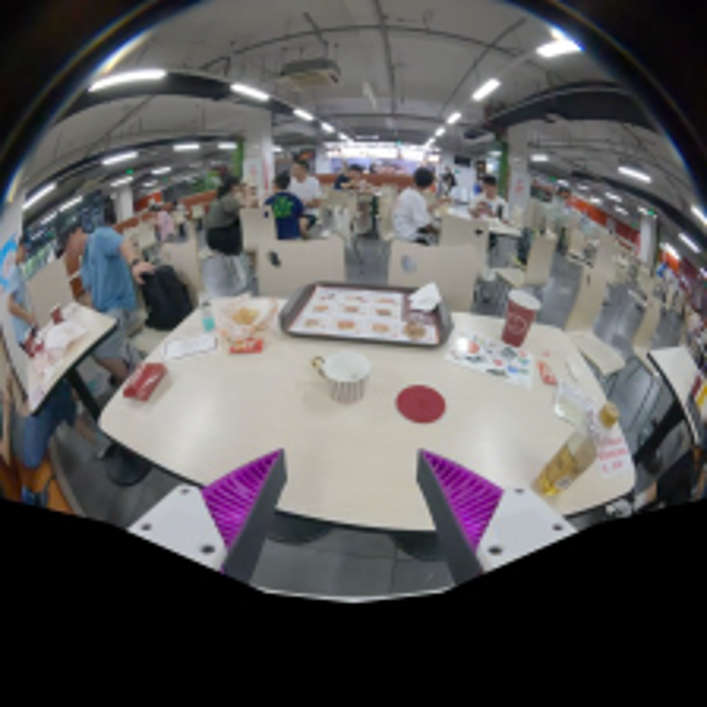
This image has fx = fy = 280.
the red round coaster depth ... 491 millimetres
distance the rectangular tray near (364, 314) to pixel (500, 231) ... 1835 millimetres
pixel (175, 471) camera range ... 349 millimetres
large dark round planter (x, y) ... Not in view
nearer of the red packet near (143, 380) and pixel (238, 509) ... Pixel (238, 509)
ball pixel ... No ball in this image
